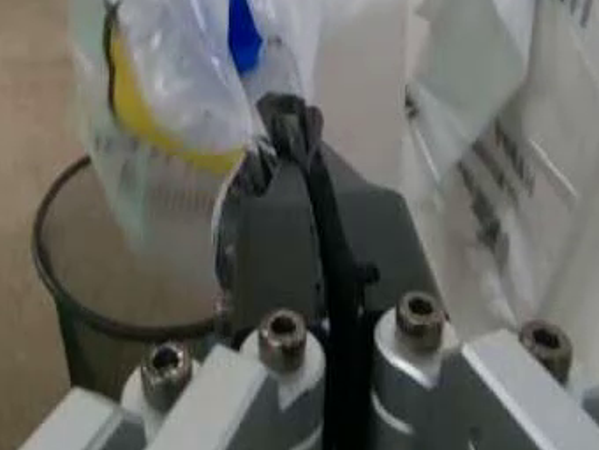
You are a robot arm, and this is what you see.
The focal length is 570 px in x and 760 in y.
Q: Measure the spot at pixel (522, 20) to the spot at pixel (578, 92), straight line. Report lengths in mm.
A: approximately 66 millimeters
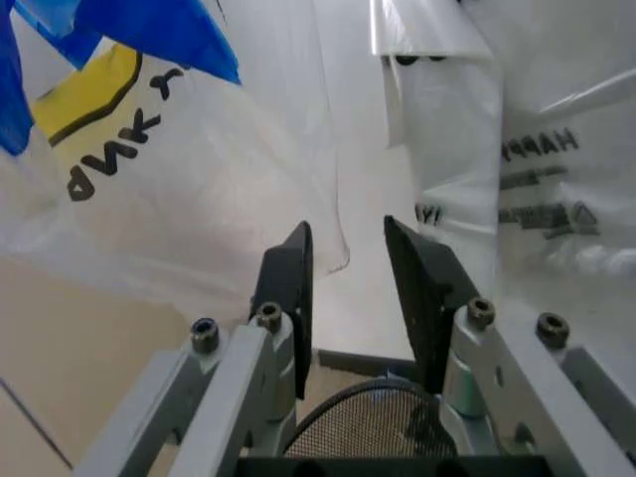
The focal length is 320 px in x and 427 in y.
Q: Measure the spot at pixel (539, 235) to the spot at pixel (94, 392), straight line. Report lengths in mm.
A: approximately 2258 millimeters
